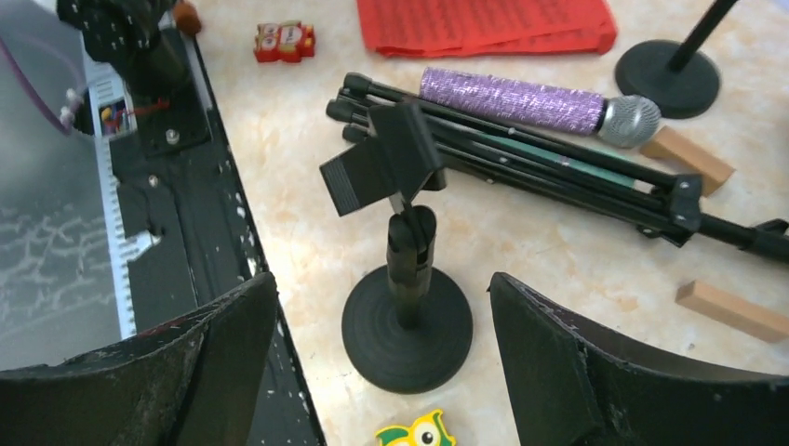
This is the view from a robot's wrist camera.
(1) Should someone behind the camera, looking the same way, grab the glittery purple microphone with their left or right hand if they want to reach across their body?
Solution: left
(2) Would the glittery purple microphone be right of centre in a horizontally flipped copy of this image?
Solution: no
